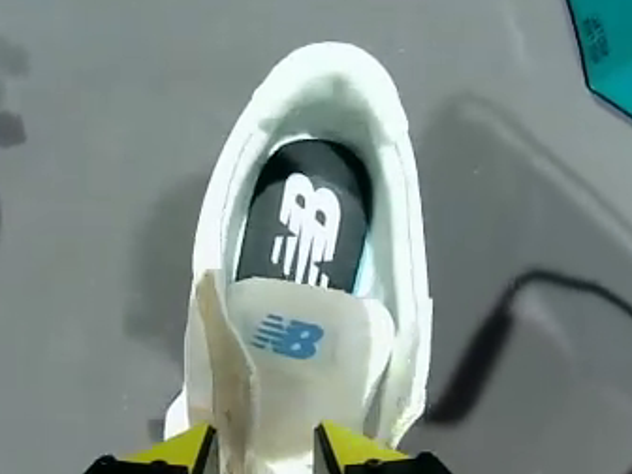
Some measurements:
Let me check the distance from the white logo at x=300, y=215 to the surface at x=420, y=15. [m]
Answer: 0.20
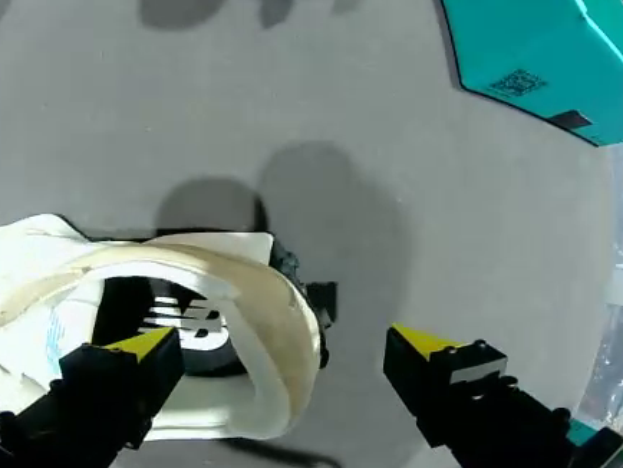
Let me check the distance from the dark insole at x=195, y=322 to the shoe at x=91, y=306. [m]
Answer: 0.06
